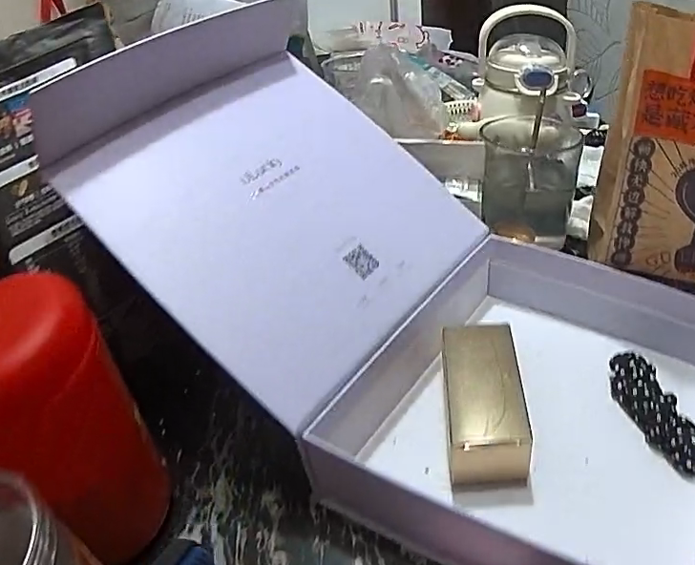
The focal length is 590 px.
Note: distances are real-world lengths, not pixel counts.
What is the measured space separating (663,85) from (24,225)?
40.6cm

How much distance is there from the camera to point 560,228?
1.609 ft

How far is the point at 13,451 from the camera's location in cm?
22.9

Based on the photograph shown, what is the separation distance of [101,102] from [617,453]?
0.38 meters

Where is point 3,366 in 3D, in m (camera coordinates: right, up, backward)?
(-0.154, -0.030, -0.225)

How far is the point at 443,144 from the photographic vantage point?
452mm

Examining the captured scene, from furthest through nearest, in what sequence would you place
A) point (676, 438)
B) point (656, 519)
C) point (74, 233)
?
point (74, 233) > point (676, 438) > point (656, 519)

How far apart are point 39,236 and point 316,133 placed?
201 mm

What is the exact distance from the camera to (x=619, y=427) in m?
0.33

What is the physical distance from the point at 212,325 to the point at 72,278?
123 mm

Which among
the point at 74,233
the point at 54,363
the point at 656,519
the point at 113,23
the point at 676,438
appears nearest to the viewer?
the point at 54,363

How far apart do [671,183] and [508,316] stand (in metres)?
0.16

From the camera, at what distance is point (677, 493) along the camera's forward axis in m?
0.28

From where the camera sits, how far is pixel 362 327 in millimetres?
341

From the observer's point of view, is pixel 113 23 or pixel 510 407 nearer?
pixel 510 407

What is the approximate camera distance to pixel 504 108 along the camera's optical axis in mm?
524

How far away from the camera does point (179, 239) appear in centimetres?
32.7

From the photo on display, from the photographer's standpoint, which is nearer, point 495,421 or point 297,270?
point 495,421

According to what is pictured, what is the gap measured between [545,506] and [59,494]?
25.9 cm

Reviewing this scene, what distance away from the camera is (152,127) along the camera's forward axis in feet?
1.19

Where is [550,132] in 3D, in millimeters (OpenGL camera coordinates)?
(174, 139, -490)

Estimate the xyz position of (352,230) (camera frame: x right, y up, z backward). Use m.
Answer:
(0.003, 0.033, -0.375)

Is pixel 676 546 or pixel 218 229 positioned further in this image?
pixel 218 229
